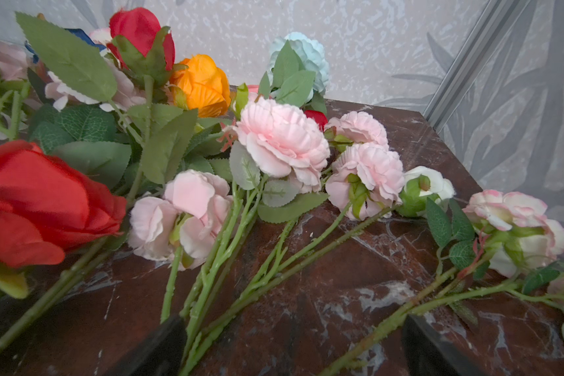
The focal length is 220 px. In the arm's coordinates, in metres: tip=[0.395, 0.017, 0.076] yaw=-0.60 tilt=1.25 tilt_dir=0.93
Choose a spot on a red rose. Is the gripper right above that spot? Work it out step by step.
Red rose: pixel (49, 209)
Going straight down, the gripper lands at: (275, 361)
Gap right in the picture: about -0.120 m
Gap up in the picture: about 0.044 m
Picture right, in the arm's axes = (cos(yaw), sin(yaw)) = (cos(-0.60), sin(-0.60)) = (0.825, -0.565)
Picture up, in the arm's axes = (-sin(yaw), cos(yaw)) = (0.565, 0.825)
Move = gap right * picture right + gap up * picture up = -0.120 * (0.825, -0.565) + 0.044 * (0.565, 0.825) = (-0.074, 0.104) m
Goal = tip + move = (0.395, 0.017) + (-0.074, 0.104) = (0.321, 0.121) m
Length of the move = sqrt((-0.074)^2 + 0.104^2) = 0.128 m
Lined up (within 0.02 m)? 0.128 >= 0.02, so no
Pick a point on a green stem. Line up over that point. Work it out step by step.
Green stem: pixel (180, 249)
Going straight down, the gripper lands at: (275, 361)
Gap right in the picture: about -0.071 m
Gap up in the picture: about 0.054 m
Picture right, in the arm's axes = (cos(yaw), sin(yaw)) = (cos(-0.60), sin(-0.60)) = (0.825, -0.565)
Picture up, in the arm's axes = (-sin(yaw), cos(yaw)) = (0.565, 0.825)
Move = gap right * picture right + gap up * picture up = -0.071 * (0.825, -0.565) + 0.054 * (0.565, 0.825) = (-0.028, 0.085) m
Goal = tip + move = (0.395, 0.017) + (-0.028, 0.085) = (0.367, 0.102) m
Length of the move = sqrt((-0.028)^2 + 0.085^2) = 0.089 m
Lined up already (within 0.02 m)? 0.089 >= 0.02, so no
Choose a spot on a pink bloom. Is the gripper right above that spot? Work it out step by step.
Pink bloom: pixel (366, 160)
Going straight down, the gripper lands at: (275, 361)
Gap right in the picture: about 0.074 m
Gap up in the picture: about 0.137 m
Picture right, in the arm's axes = (cos(yaw), sin(yaw)) = (cos(-0.60), sin(-0.60)) = (0.825, -0.565)
Picture up, in the arm's axes = (-sin(yaw), cos(yaw)) = (0.565, 0.825)
Move = gap right * picture right + gap up * picture up = 0.074 * (0.825, -0.565) + 0.137 * (0.565, 0.825) = (0.138, 0.071) m
Goal = tip + move = (0.395, 0.017) + (0.138, 0.071) = (0.533, 0.088) m
Length of the move = sqrt(0.138^2 + 0.071^2) = 0.155 m
Lined up (within 0.02 m)? 0.155 >= 0.02, so no
